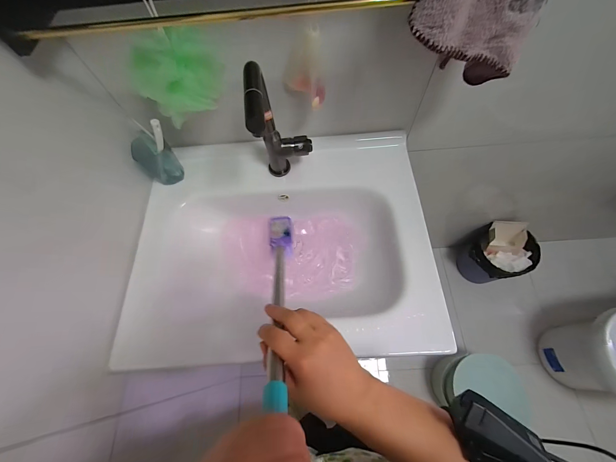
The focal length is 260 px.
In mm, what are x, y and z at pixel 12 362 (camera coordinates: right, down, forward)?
(-360, 160, 321)

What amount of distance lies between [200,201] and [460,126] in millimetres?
1286

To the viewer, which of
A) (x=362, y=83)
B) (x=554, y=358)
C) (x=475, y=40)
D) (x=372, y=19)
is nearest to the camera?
(x=475, y=40)

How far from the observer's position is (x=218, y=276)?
0.61 meters

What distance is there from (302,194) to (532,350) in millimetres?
1441

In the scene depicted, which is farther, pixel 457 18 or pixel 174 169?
pixel 174 169

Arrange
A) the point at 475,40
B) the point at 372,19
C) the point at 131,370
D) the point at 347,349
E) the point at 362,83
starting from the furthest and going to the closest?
1. the point at 362,83
2. the point at 372,19
3. the point at 131,370
4. the point at 475,40
5. the point at 347,349

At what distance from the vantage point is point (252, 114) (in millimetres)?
314

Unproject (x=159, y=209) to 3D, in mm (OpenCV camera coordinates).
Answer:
(-326, -47, 577)

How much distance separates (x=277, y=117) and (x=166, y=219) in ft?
1.11

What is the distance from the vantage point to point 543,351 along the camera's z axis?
1.23 meters

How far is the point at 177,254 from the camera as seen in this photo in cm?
57.1

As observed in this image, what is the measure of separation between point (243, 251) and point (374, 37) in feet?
1.83

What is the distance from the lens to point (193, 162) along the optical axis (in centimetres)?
61.9

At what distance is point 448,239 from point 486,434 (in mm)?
1318

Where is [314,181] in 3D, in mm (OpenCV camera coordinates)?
(16, -126, 669)

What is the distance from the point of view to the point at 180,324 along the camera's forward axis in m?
0.54

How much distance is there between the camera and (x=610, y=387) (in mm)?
883

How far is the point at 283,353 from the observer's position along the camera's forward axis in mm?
257

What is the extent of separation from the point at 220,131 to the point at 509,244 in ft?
4.52

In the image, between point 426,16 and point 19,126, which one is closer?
point 426,16

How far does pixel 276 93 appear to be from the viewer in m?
0.58

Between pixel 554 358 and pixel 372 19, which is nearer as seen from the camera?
pixel 372 19
